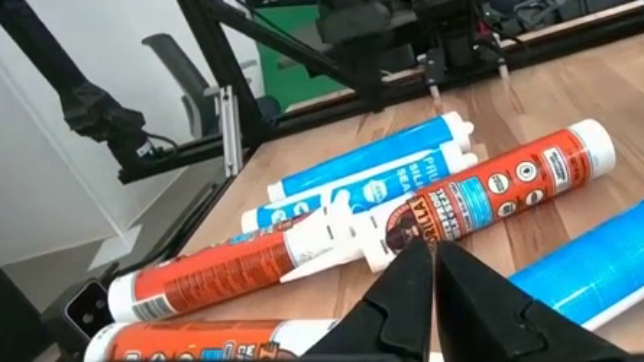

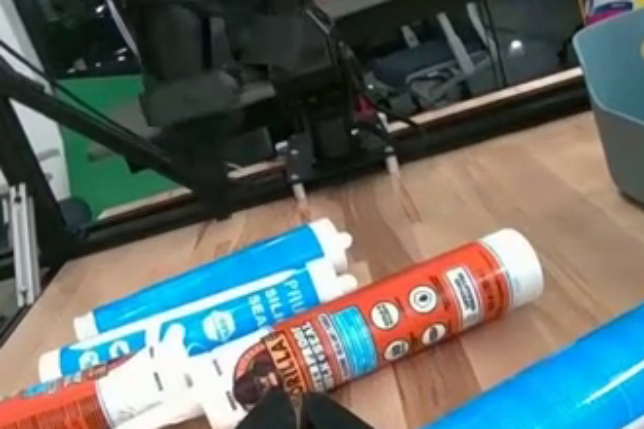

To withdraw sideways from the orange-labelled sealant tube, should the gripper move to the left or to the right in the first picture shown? Left
